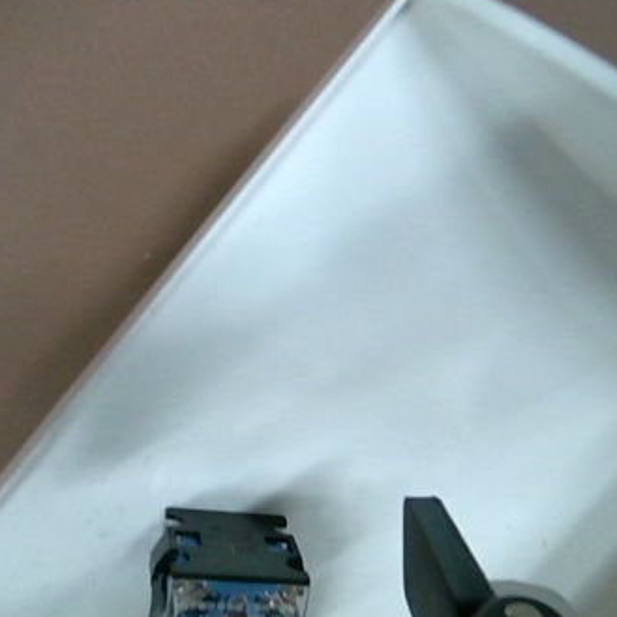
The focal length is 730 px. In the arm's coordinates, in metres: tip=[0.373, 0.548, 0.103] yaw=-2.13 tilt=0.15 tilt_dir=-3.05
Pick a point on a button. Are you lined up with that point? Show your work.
Button: pixel (229, 593)
Going straight down, the gripper lands at: (185, 463)
Error right in the picture ≈ 0.008 m
Error up in the picture ≈ -0.017 m
Picture right, in the arm's axes = (cos(yaw), sin(yaw)) = (cos(-2.13), sin(-2.13)) = (-0.531, -0.848)
Picture up, in the arm's axes = (-sin(yaw), cos(yaw)) = (0.848, -0.531)
Move = error right × picture right + error up × picture up = 0.008 × (-0.531, -0.848) + (-0.017) × (0.848, -0.531) = (-0.019, 0.002) m
Goal = tip + move = (0.373, 0.548) + (-0.019, 0.002) = (0.354, 0.550) m
Length of the move = √((-0.019)² + 0.002²) = 0.019 m
Lined up (within 0.02 m)? 0.019 < 0.02, so yes
